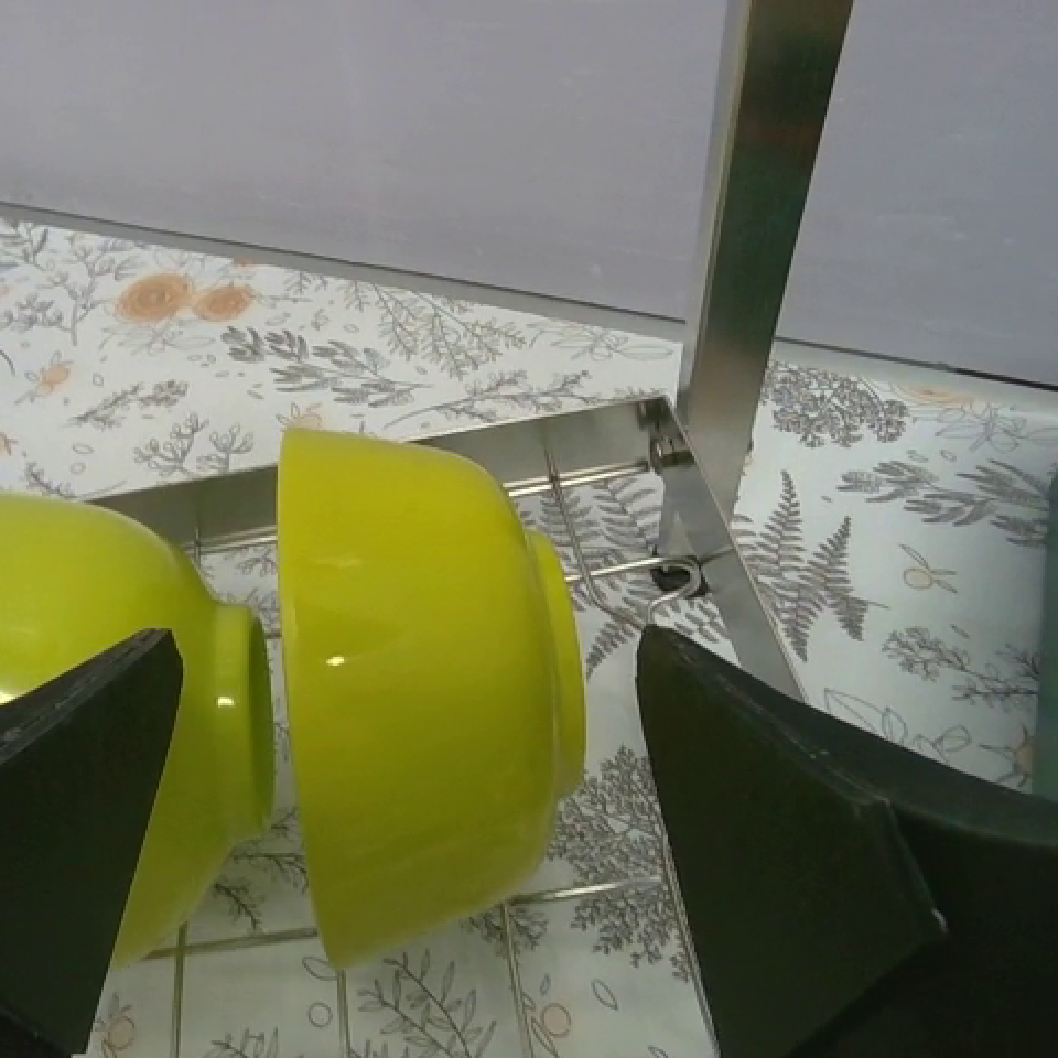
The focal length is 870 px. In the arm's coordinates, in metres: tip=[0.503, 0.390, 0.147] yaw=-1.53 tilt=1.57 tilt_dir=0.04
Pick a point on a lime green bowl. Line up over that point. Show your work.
Lime green bowl: pixel (435, 677)
Going straight down, the gripper lands at: (404, 650)
Offset right in the picture ≈ 0.006 m
Offset up in the picture ≈ -0.008 m
Picture right, in the arm's axes = (cos(yaw), sin(yaw)) = (cos(-1.53), sin(-1.53)) = (0.041, -0.999)
Picture up, in the arm's axes = (-sin(yaw), cos(yaw)) = (0.999, 0.041)
Move = offset right · picture right + offset up · picture up = 0.006 · (0.041, -0.999) + (-0.008) · (0.999, 0.041) = (-0.008, -0.006) m
New position = tip + move = (0.503, 0.390) + (-0.008, -0.006) = (0.495, 0.384) m
Length of the move = √((-0.008)² + (-0.006)²) = 0.010 m
Lined up before the move (within 0.02 m)? 0.010 < 0.02, so yes
